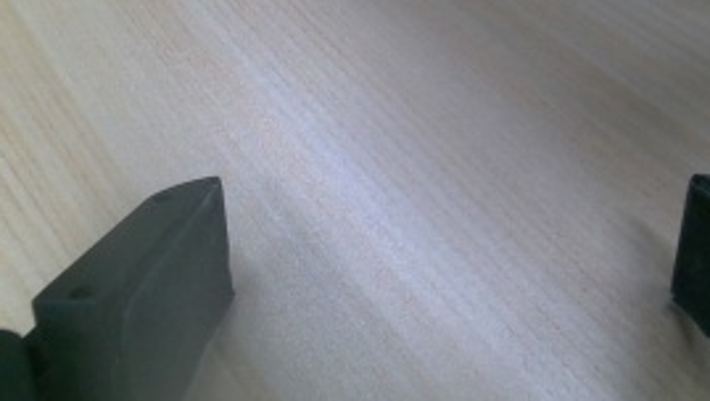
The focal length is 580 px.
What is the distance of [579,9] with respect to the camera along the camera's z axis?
0.128 m

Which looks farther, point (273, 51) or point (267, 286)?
point (273, 51)

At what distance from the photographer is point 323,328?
0.334ft

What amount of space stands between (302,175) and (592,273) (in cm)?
5.8

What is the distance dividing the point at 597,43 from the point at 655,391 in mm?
74

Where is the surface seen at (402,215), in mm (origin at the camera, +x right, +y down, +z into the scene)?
(9, 3, 110)

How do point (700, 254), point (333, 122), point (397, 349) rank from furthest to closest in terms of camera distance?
point (333, 122) > point (397, 349) > point (700, 254)

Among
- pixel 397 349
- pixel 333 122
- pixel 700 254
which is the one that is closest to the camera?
pixel 700 254

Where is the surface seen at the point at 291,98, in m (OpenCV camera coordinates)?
(-0.013, -0.022, 0.124)

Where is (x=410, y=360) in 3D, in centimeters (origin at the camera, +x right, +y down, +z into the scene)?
(1.0, 2.7, 9.8)

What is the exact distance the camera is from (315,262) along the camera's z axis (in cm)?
10.7

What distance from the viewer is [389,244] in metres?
0.107

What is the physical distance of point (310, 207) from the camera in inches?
4.42

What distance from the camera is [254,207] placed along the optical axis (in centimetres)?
11.3

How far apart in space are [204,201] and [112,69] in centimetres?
6.6

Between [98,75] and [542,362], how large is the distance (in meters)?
0.111

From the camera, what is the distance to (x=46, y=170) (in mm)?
121

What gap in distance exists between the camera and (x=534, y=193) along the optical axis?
10.9 centimetres

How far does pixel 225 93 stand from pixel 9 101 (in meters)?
0.048

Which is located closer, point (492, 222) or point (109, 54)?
point (492, 222)

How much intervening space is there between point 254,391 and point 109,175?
54mm

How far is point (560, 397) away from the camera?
9.3 centimetres

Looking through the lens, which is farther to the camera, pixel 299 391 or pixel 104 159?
pixel 104 159
